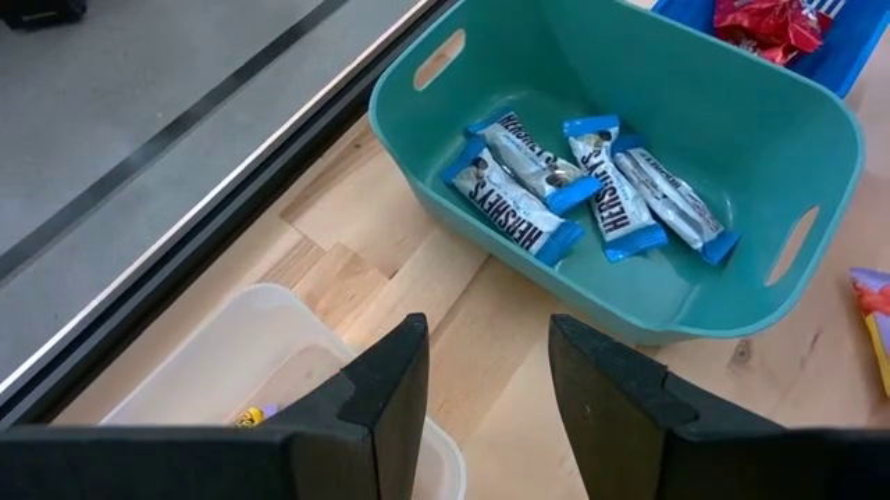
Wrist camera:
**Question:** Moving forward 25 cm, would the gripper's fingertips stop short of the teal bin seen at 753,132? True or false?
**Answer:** False

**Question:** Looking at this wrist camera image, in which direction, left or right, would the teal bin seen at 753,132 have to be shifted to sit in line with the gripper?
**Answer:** Left

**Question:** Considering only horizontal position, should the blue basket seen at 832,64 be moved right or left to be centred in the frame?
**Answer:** Left

